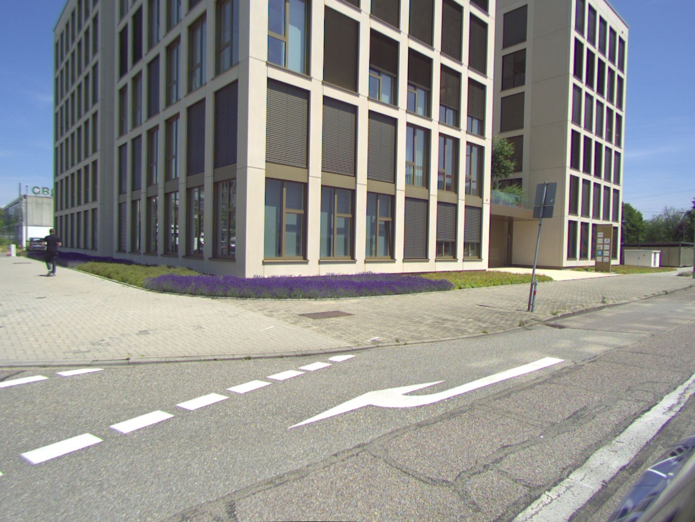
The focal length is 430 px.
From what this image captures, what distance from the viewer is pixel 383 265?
2027cm

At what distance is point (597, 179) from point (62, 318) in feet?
138

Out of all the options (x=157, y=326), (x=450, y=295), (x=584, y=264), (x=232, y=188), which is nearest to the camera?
(x=157, y=326)

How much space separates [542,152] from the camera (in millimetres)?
36327

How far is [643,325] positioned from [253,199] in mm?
11759

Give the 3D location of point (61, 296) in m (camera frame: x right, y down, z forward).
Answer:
(-7.69, 0.91, 11.06)

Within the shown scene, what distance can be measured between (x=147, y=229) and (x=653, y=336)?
2232 cm

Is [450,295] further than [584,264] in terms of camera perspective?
No

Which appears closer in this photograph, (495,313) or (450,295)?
(495,313)

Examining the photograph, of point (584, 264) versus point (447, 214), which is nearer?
point (447, 214)

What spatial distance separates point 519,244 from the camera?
1486 inches

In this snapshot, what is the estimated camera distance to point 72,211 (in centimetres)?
3641

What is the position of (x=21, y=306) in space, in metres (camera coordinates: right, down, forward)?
(-7.45, 1.00, 9.34)

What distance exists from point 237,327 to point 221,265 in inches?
342

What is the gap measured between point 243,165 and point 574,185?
30480 mm

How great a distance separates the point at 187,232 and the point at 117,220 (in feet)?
35.5

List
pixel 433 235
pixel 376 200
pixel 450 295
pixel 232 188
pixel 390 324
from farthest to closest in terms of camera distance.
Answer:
pixel 433 235, pixel 376 200, pixel 232 188, pixel 450 295, pixel 390 324

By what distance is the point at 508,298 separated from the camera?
14639 millimetres

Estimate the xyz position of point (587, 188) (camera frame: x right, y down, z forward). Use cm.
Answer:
(2020, -596, 3816)

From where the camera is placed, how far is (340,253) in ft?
62.6

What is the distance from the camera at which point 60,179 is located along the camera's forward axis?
4151 cm

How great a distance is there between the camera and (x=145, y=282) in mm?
12786

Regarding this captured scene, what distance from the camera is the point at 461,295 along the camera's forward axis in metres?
15.0
